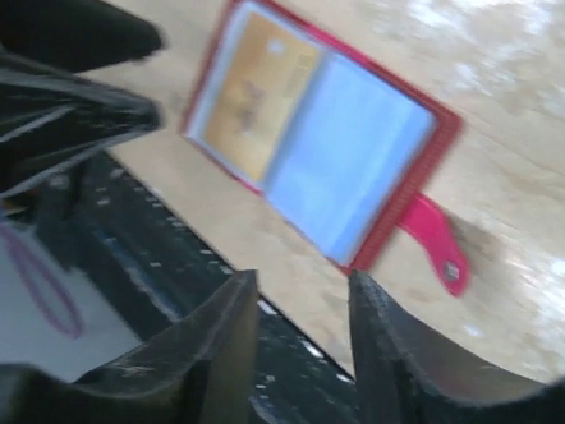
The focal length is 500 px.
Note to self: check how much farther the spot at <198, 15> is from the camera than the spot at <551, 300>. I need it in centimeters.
10.9 cm
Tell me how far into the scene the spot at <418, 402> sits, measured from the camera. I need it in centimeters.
6.4 cm
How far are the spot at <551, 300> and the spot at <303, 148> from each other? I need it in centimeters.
14.5 cm
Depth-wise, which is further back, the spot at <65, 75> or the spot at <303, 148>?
The spot at <303, 148>
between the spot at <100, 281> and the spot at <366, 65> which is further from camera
The spot at <100, 281>
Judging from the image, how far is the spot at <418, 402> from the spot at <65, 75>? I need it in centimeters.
18.5 cm
